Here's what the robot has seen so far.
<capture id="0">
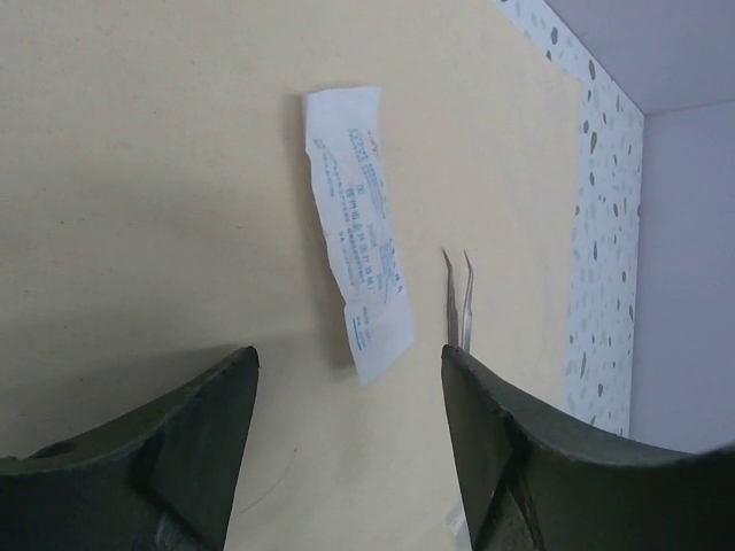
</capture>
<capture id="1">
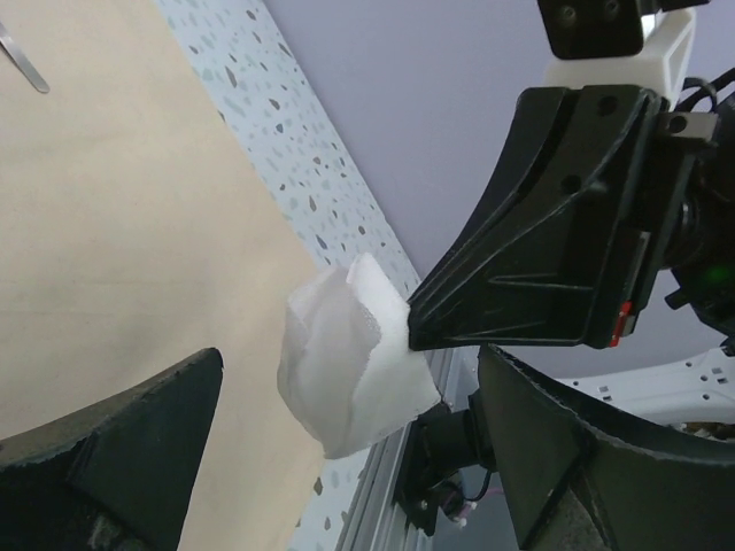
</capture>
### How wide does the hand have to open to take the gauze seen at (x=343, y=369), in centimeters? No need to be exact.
5 centimetres

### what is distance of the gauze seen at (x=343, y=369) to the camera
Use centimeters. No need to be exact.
13 centimetres

